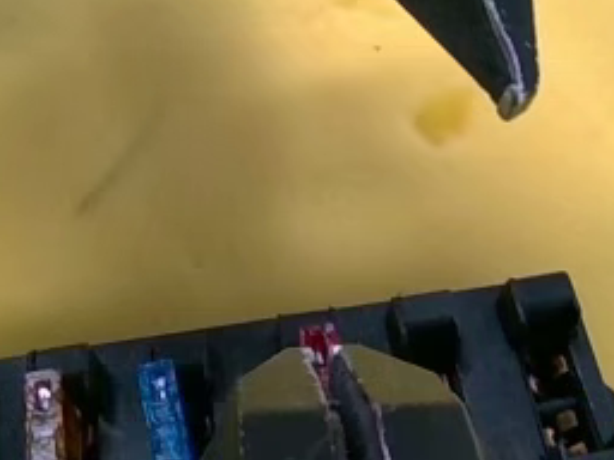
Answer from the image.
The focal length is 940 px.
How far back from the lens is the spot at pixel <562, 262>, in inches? 6.4 in.
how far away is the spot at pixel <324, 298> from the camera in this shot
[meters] 0.160 m.
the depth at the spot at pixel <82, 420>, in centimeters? 12.0 cm.
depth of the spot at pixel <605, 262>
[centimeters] 16.1 cm.
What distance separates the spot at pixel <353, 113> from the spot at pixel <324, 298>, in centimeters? 4.1 cm.
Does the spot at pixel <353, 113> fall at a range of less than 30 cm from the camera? Yes.
